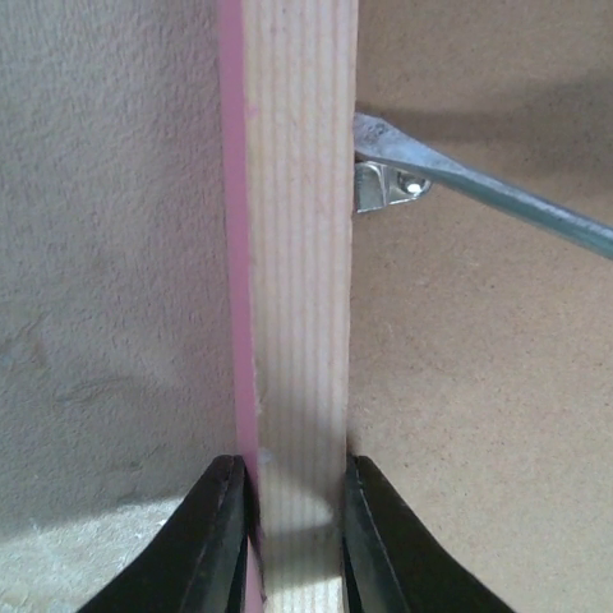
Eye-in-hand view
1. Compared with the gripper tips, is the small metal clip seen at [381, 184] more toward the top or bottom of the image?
Top
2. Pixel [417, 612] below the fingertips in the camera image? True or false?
True
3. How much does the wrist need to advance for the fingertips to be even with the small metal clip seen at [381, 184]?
0.4 inches
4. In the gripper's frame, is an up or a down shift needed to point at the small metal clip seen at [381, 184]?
Up
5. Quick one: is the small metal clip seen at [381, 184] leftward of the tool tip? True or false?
False
